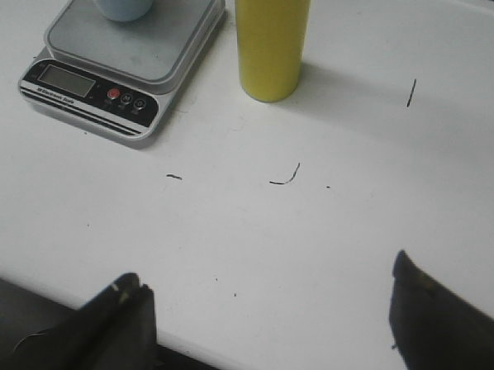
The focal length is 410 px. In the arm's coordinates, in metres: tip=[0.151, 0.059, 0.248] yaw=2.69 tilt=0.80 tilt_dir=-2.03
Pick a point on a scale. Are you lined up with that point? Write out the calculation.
Scale: pixel (105, 76)
Going straight down, the gripper lands at: (270, 353)
Error right in the picture ≈ -0.156 m
Error up in the picture ≈ 0.255 m
Picture right, in the arm's axes = (cos(yaw), sin(yaw)) = (cos(2.69), sin(2.69)) = (-0.900, 0.436)
Picture up, in the arm's axes = (-sin(yaw), cos(yaw)) = (-0.436, -0.900)
Move = error right · picture right + error up · picture up = -0.156 · (-0.900, 0.436) + 0.255 · (-0.436, -0.900) = (0.029, -0.298) m
Target = tip + move = (0.151, 0.059) + (0.029, -0.298) = (0.180, -0.239) m
Distance to move = √(0.029² + (-0.298)²) = 0.299 m
Lined up (within 0.02 m)? 0.299 ≥ 0.02, so no
